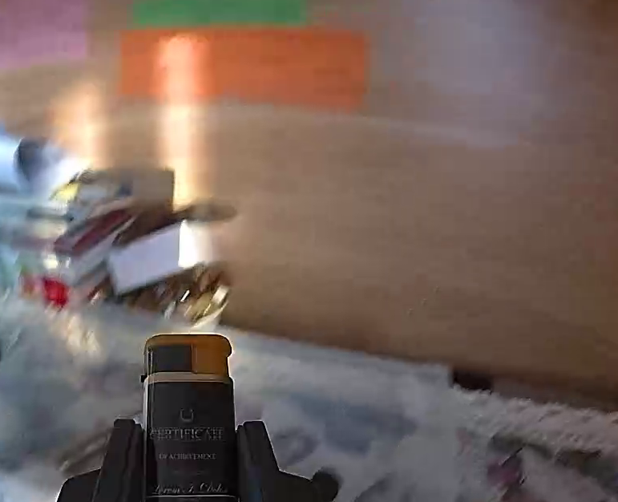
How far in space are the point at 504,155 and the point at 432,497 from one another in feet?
0.820

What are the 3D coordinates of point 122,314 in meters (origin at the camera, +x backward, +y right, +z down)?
(-0.331, -0.132, 0.044)

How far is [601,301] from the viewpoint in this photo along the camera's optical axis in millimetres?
382

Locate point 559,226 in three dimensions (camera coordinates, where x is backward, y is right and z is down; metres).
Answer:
(-0.371, 0.208, -0.026)

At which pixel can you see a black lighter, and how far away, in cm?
(188,483), 9.8 cm

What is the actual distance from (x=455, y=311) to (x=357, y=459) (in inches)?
6.54

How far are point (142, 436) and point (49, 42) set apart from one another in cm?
41.3

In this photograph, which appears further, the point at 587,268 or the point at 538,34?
the point at 587,268

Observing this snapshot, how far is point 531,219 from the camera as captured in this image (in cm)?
37.4

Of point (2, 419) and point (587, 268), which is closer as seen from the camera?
point (2, 419)

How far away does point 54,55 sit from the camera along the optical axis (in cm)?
38.8

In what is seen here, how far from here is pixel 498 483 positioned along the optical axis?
29.6cm

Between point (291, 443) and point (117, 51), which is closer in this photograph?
point (291, 443)

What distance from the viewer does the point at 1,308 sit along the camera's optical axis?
0.346 meters

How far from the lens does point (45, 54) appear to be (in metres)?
0.388

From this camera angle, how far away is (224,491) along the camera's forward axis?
0.322ft

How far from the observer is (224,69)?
14.79 inches

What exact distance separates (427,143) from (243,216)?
167 millimetres
